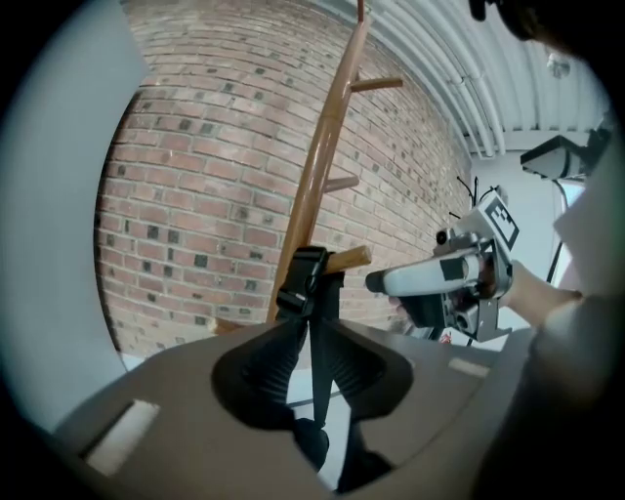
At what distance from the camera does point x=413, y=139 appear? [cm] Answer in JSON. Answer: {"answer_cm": 63.1}
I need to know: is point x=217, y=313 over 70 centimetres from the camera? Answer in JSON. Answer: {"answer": false}
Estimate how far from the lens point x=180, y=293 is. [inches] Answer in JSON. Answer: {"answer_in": 15.5}
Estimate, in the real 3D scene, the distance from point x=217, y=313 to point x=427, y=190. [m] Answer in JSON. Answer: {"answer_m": 1.280}
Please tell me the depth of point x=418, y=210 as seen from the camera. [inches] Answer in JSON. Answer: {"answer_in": 29.6}
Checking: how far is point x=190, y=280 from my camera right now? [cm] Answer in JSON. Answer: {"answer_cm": 40.4}
